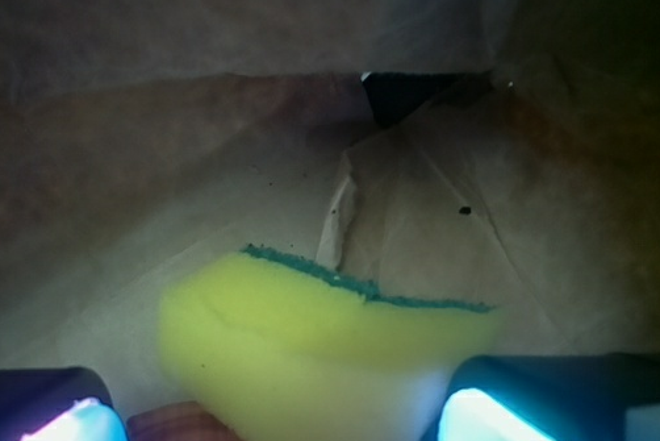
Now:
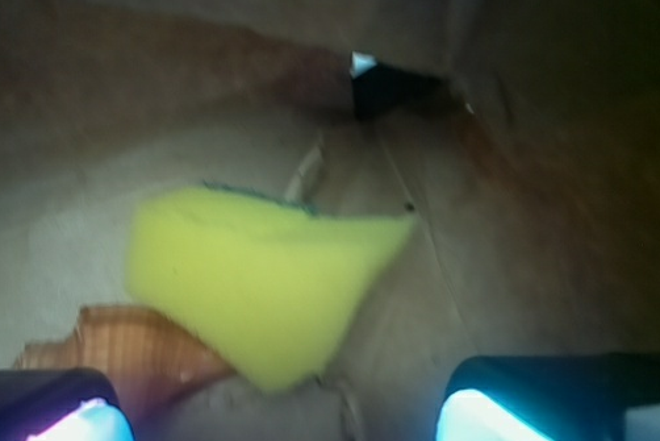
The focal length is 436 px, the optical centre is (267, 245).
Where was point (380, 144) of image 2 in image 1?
[413, 147]
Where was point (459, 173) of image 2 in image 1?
[514, 160]
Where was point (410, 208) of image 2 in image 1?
[466, 212]
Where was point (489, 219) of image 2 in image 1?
[563, 205]
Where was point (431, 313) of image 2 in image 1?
[519, 327]
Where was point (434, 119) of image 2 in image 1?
[470, 105]
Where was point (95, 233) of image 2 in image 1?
[125, 325]
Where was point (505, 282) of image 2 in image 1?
[597, 273]
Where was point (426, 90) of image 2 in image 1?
[453, 74]
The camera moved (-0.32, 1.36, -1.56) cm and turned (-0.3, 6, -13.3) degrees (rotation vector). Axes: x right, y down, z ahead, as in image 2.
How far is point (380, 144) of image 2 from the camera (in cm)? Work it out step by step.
In image 1: (413, 147)
Lens distortion: small
With the camera's turn undone = (413, 147) rotated by (0.3, -6, 13.3) degrees = (382, 178)
Shift in y = 178 - 144 = 34 px
Pixels from centre = 178 - 245 = -67 px
Depth = (focal length × move down - pixels from centre × move ahead) / shift = (436 × 1.36 - (-67) × (-1.56)) / 34 = (592.96 - 104.52) / 34 = 488.44 / 34 = 14.4 cm
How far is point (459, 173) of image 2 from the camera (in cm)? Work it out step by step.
In image 1: (514, 160)
Lens distortion: too large to triangulate
Depth ≈ 13.2 cm
